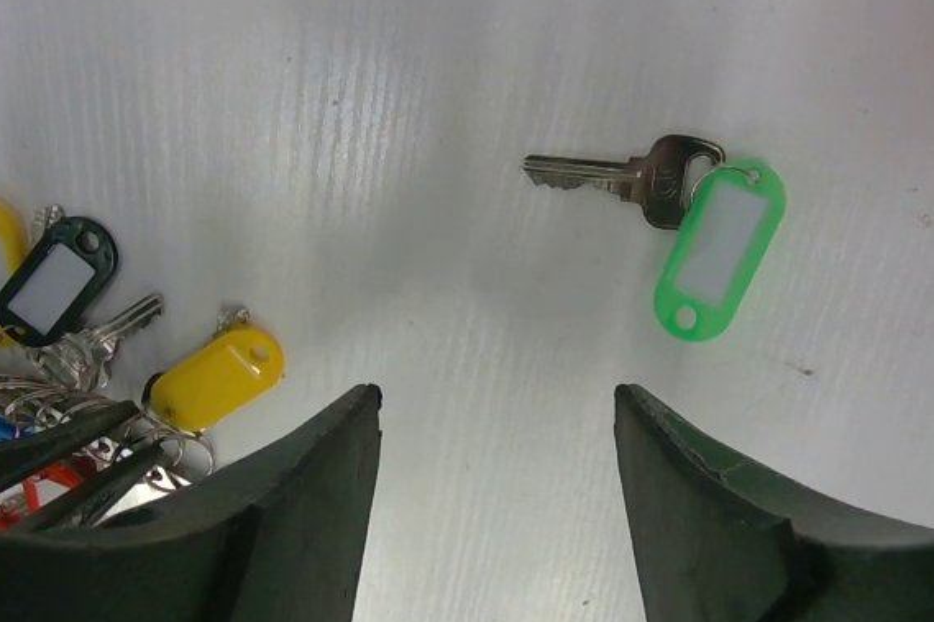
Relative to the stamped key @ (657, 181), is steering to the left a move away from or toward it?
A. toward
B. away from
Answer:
B
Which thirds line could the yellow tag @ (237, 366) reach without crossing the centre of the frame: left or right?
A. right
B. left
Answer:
B
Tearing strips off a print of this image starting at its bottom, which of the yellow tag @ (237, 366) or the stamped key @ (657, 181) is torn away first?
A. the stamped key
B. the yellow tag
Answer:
B
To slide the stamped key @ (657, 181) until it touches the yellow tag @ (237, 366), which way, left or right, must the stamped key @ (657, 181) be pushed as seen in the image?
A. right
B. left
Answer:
B
